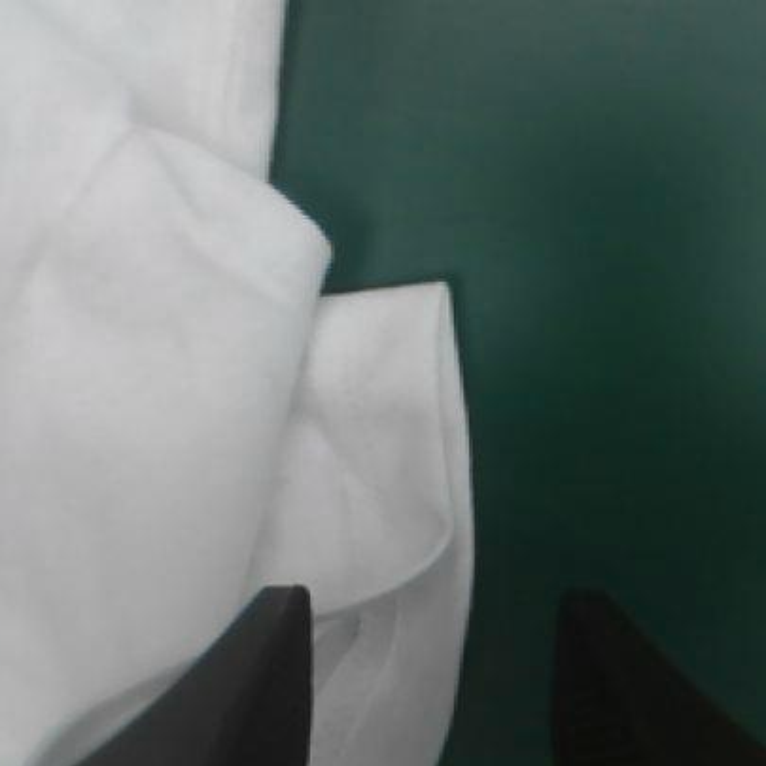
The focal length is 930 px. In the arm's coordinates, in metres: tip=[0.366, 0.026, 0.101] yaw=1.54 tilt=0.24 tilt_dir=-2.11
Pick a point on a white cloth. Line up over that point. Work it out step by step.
White cloth: at (80, 140)
Going straight down, the gripper lands at: (467, 569)
Offset right in the image ≈ -0.060 m
Offset up in the image ≈ 0.064 m
Image right, in the arm's axes = (cos(yaw), sin(yaw)) = (cos(1.54), sin(1.54)) = (0.031, 1.000)
Image up, in the arm's axes = (-sin(yaw), cos(yaw)) = (-1.000, 0.031)
Move = offset right × image right + offset up × image up = -0.060 × (0.031, 1.000) + 0.064 × (-1.000, 0.031) = (-0.066, -0.058) m
Target = tip + move = (0.366, 0.026) + (-0.066, -0.058) = (0.300, -0.032) m
Distance to move = √((-0.066)² + (-0.058)²) = 0.088 m
Lined up before the move (within 0.02 m)? 0.088 ≥ 0.02, so no
